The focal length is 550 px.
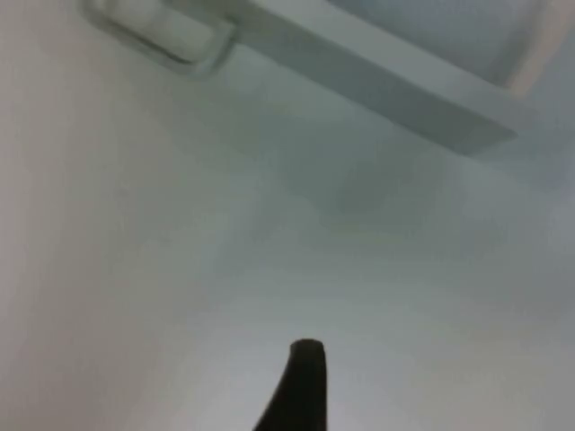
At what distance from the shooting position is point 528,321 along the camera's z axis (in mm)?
246

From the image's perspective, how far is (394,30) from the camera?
0.864 ft

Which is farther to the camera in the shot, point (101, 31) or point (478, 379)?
point (101, 31)

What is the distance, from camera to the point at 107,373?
256 millimetres

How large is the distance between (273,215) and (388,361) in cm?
8.5

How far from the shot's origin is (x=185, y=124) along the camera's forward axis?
0.266m

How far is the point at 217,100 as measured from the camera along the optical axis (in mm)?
266

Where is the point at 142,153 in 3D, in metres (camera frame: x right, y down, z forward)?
(-0.070, -0.037, 0.265)

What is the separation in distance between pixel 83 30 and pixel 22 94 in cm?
4.4

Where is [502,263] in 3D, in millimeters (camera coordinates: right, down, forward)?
(98, 15, 249)

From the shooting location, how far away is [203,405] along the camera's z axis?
0.252m

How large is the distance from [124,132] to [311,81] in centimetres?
9.4

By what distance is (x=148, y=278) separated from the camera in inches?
10.19

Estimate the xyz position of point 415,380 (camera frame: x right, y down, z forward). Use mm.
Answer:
(58, 67, 246)

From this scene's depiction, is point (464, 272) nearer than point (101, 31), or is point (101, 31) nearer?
point (464, 272)

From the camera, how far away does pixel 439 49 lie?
10.23 inches

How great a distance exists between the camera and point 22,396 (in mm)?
257

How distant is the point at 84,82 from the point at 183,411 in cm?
16.5

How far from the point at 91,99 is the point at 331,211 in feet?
0.425

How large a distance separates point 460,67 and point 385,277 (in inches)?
4.13
